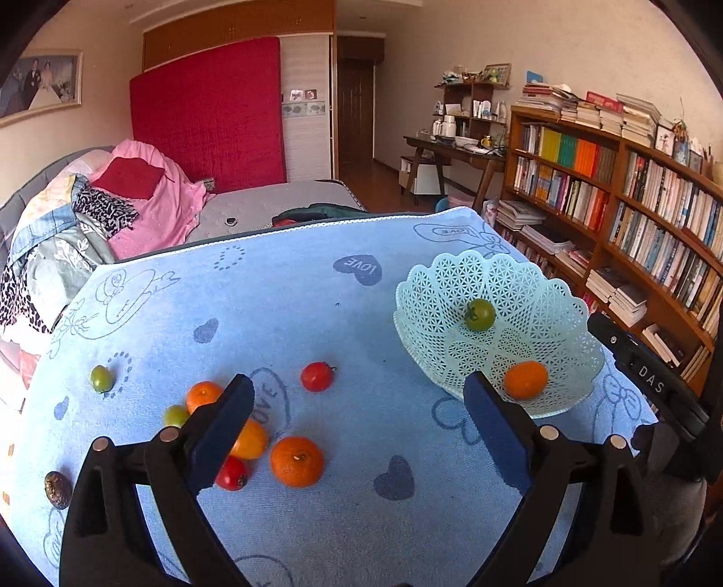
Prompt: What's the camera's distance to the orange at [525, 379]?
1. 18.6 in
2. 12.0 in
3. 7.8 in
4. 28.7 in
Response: 3

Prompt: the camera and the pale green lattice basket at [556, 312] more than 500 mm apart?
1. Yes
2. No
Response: 2

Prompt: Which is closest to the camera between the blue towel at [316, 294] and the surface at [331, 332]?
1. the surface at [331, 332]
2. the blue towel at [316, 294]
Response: 1

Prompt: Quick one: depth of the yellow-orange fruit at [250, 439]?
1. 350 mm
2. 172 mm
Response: 2

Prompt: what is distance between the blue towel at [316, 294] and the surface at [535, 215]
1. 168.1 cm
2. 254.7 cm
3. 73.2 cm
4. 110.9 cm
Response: 1

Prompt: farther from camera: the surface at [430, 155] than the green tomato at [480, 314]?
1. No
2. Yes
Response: 2

